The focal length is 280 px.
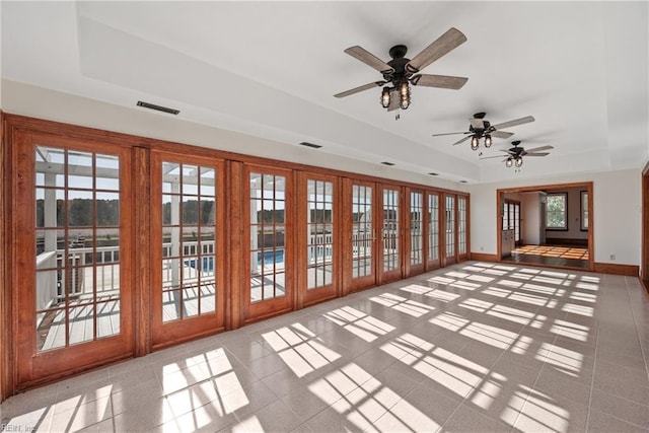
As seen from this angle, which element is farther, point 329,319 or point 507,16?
point 329,319

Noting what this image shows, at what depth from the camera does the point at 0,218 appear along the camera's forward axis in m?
2.22

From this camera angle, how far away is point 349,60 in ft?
8.97

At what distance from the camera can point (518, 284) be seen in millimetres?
5773

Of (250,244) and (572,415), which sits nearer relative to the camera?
(572,415)

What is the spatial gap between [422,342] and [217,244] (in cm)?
266

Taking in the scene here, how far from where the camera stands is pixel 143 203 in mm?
2941

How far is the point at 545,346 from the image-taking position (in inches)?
121

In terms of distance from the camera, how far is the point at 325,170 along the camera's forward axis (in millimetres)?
4703

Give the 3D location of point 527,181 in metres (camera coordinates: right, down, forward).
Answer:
(5.61, -0.98, 7.84)

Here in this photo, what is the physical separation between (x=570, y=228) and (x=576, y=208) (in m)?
0.93

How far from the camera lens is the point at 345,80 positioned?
3123mm

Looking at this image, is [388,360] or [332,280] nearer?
[388,360]

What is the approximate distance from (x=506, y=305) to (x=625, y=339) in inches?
52.7

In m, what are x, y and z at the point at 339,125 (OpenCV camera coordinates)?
(0.21, -1.31, 4.09)

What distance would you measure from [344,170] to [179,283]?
3.11 metres

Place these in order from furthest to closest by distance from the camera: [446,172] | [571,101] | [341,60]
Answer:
[446,172]
[571,101]
[341,60]

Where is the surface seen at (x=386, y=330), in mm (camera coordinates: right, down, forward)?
(777, 1415, 3545)

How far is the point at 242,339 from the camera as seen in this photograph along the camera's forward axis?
131 inches

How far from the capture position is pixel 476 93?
3.48 meters

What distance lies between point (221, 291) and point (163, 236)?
963mm

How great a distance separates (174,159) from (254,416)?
264cm

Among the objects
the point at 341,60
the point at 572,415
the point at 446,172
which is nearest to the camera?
the point at 572,415
